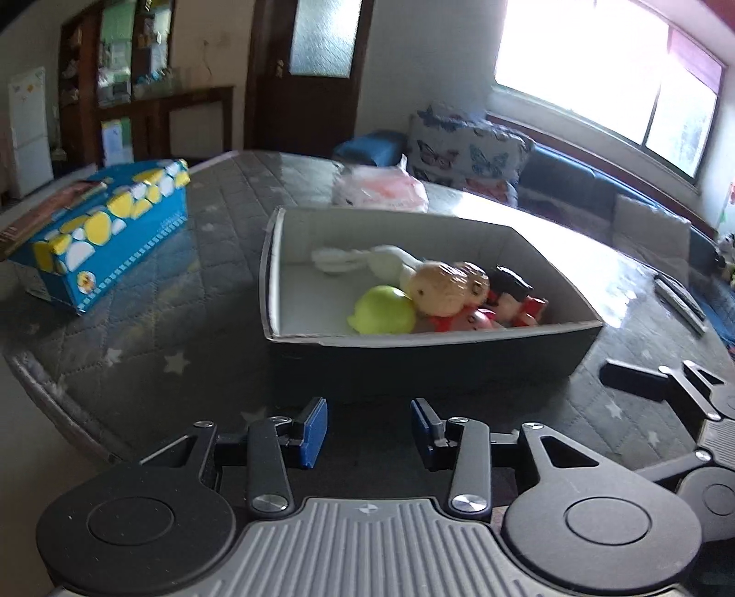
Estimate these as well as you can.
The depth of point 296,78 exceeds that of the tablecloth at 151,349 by 1723 millimeters.
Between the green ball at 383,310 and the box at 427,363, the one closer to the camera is the box.
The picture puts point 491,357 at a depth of 232 millimeters.
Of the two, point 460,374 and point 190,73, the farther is point 190,73.
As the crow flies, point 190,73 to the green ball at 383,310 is 2888 millimeters.
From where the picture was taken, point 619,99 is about 1724 millimeters away.
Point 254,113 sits 2064 millimeters from the camera.
